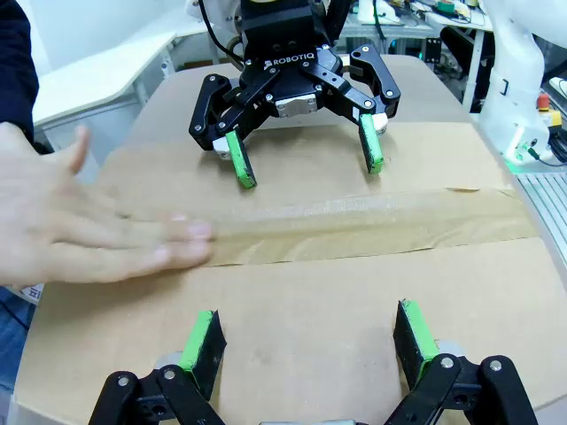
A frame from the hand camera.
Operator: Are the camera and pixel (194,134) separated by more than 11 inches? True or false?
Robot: False
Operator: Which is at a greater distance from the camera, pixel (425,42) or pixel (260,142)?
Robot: pixel (425,42)
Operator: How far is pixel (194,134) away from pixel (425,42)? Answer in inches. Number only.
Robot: 64.4
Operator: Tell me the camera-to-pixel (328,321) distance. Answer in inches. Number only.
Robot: 6.1
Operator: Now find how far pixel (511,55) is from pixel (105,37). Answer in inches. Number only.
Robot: 86.3
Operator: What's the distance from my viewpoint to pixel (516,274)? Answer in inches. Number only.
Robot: 6.3
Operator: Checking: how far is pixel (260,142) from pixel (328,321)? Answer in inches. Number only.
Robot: 6.6
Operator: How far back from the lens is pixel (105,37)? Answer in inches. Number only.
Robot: 65.1
